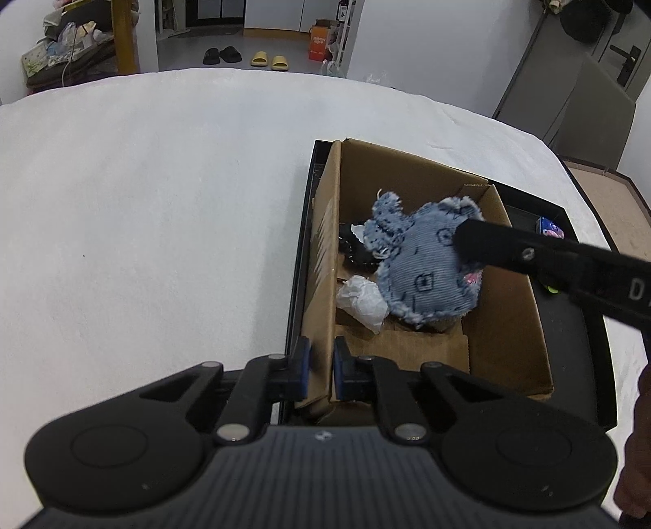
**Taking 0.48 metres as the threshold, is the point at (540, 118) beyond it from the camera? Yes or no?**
yes

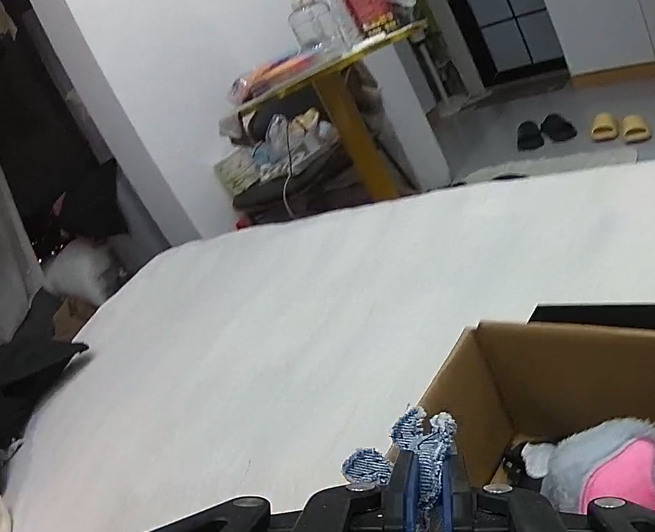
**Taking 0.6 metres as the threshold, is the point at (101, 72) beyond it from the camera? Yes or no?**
yes

